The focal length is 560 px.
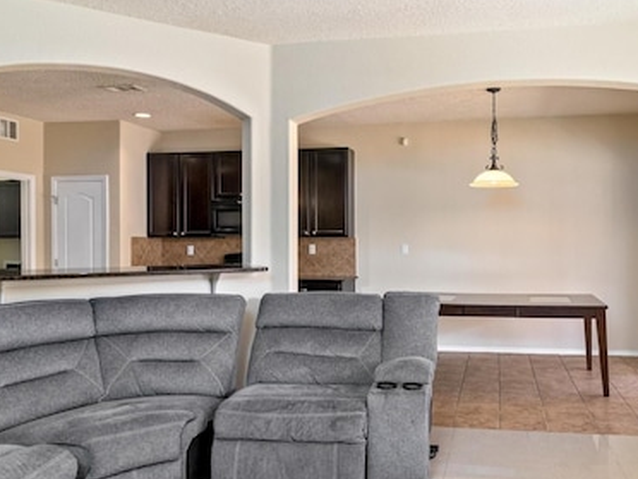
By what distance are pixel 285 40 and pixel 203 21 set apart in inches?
22.4

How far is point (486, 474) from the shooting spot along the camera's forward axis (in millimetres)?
2858

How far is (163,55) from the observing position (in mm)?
3718

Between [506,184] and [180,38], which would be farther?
[506,184]

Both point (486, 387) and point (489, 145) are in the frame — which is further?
point (489, 145)

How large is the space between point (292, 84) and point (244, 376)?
205cm

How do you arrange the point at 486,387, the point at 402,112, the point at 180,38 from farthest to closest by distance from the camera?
the point at 402,112, the point at 486,387, the point at 180,38

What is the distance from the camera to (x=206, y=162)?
6440 millimetres

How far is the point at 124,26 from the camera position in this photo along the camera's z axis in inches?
142

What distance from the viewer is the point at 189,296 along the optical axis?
3385 millimetres

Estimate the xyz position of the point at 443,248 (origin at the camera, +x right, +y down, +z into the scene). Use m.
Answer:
(1.42, 0.10, 6.16)

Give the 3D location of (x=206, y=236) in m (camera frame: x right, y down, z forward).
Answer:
(-1.22, -0.03, 6.45)

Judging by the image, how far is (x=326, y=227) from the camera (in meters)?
6.10

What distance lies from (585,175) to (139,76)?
14.6 feet

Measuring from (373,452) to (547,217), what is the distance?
13.2ft

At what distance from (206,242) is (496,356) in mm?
3468

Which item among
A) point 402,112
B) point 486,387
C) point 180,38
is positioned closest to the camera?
point 180,38

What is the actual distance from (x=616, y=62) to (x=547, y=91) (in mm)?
1463

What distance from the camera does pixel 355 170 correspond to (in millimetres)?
6454

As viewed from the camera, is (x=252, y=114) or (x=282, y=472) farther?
(x=252, y=114)

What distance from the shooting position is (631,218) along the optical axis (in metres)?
5.56

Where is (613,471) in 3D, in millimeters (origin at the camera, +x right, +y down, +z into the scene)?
(1598, 1259, 2811)

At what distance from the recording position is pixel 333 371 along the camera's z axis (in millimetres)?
3219
